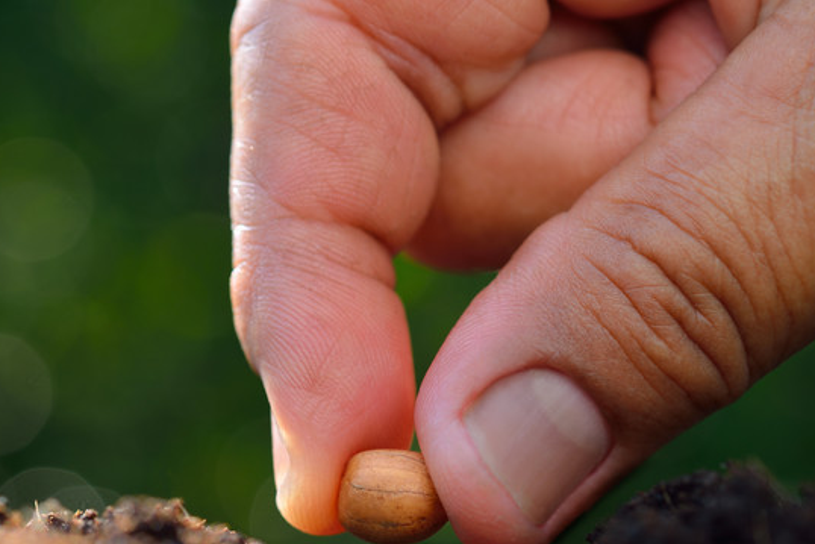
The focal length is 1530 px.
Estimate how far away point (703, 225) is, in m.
0.133
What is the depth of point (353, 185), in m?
0.166
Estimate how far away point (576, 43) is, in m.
0.176
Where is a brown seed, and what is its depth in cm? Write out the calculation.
Position in the image: (388, 497)
Edges: (344, 473), (441, 526)
Size in the image = sqrt((441 - 344)^2 + (526 - 473)^2) = 111 px
True size ≈ 1.1 cm
Depth = focal length * true size / size in the image = 1530 * 1.1 / 111 = 15.2 cm
